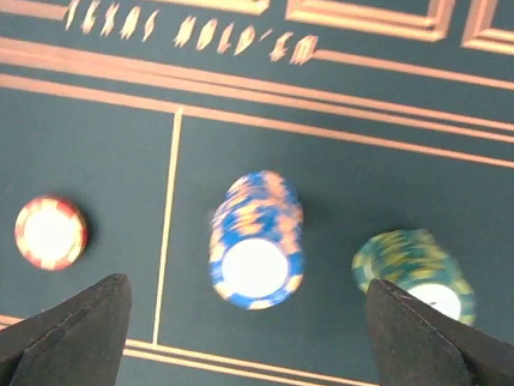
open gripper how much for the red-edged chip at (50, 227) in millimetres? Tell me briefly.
Around 41 millimeters, I'd say.
